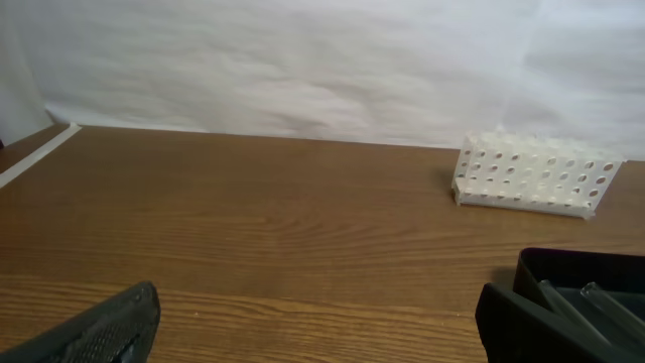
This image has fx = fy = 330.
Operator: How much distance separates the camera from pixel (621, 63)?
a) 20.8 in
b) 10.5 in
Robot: a
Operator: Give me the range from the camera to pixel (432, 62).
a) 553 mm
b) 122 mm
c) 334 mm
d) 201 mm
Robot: a
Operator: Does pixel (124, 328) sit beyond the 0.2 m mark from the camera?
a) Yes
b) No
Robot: b
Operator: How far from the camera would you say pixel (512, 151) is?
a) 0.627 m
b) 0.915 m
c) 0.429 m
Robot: c
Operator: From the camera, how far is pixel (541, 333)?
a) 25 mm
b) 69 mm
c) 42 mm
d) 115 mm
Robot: b
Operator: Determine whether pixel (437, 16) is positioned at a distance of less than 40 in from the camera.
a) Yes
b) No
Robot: a
